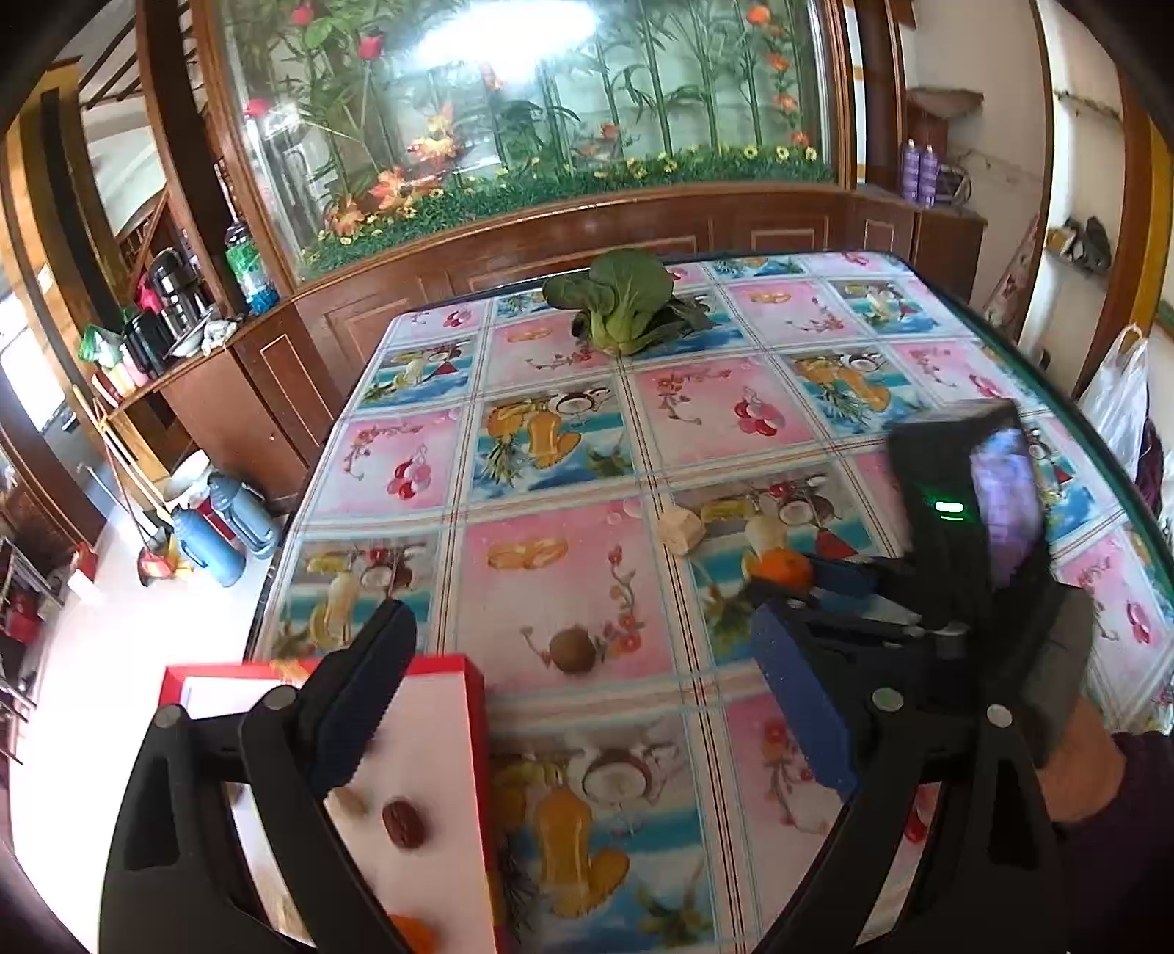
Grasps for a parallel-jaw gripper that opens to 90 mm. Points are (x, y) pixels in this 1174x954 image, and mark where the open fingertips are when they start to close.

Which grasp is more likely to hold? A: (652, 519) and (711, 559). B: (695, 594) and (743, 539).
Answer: A

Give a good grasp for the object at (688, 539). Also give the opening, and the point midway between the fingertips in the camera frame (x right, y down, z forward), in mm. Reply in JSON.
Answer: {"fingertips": [[651, 510], [714, 569]], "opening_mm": 59, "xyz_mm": [60, 33, 267]}

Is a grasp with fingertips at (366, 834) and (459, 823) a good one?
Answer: Yes

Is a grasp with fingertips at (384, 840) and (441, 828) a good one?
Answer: Yes

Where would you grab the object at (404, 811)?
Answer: [[378, 829], [443, 820]]

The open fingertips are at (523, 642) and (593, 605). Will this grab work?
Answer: No

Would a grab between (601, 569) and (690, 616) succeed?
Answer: No

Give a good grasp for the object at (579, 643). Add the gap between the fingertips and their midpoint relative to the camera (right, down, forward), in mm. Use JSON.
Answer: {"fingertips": [[536, 673], [611, 638]], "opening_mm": 45, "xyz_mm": [-4, 92, 229]}

